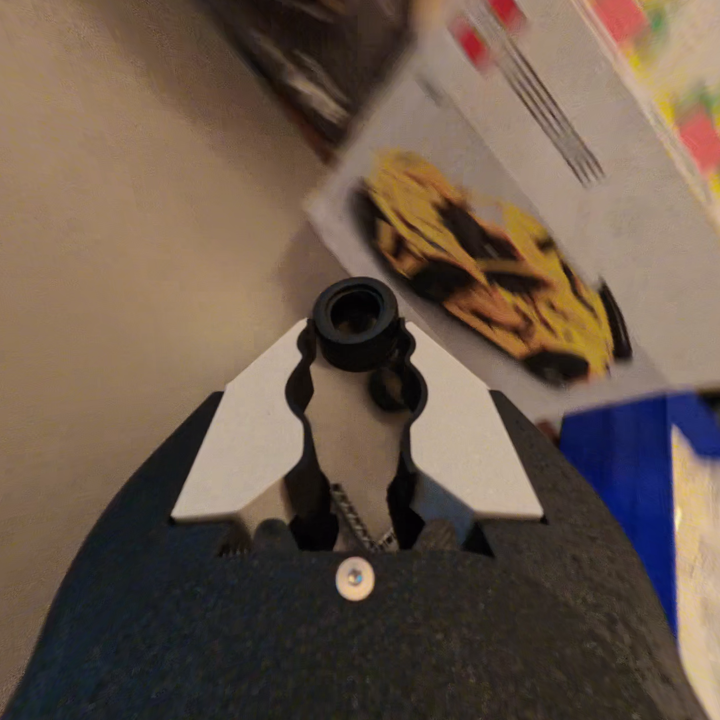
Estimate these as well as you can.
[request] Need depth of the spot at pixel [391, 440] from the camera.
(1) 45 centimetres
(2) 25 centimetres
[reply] (2)
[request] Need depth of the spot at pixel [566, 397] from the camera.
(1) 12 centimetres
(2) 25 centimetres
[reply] (2)
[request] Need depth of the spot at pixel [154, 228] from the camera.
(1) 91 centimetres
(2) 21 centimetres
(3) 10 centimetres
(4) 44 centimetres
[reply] (2)
